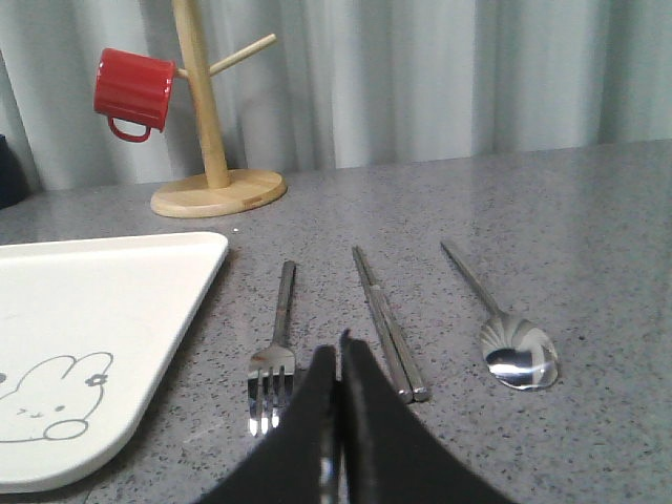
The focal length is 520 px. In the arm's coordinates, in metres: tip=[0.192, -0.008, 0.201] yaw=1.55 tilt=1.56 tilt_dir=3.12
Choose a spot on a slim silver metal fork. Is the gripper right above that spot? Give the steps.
Slim silver metal fork: pixel (275, 352)
Where the gripper would land: below the image
Offset right in the image ≈ -0.043 m
Offset up in the image ≈ 0.138 m
Image right, in the arm's axes = (cos(yaw), sin(yaw)) = (cos(1.55), sin(1.55)) = (0.021, 1.000)
Image up, in the arm's axes = (-sin(yaw), cos(yaw)) = (-1.000, 0.021)
Move = offset right × image right + offset up × image up = -0.043 × (0.021, 1.000) + 0.138 × (-1.000, 0.021) = (-0.139, -0.040) m
Goal = tip + move = (0.192, -0.008) + (-0.139, -0.040) = (0.053, -0.048) m
Distance to move = √((-0.139)² + (-0.040)²) = 0.145 m
Lined up (within 0.02 m)? 0.145 ≥ 0.02, so no
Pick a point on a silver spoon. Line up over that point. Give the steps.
Silver spoon: pixel (504, 336)
Where the gripper would land: below the image
Offset right in the image ≈ 0.081 m
Offset up in the image ≈ 0.148 m
Image right, in the arm's axes = (cos(yaw), sin(yaw)) = (cos(1.55), sin(1.55)) = (0.021, 1.000)
Image up, in the arm's axes = (-sin(yaw), cos(yaw)) = (-1.000, 0.021)
Move = offset right × image right + offset up × image up = 0.081 × (0.021, 1.000) + 0.148 × (-1.000, 0.021) = (-0.146, 0.084) m
Goal = tip + move = (0.192, -0.008) + (-0.146, 0.084) = (0.046, 0.076) m
Distance to move = √((-0.146)² + 0.084²) = 0.168 m
Lined up before the move (within 0.02 m)? 0.168 ≥ 0.02, so no
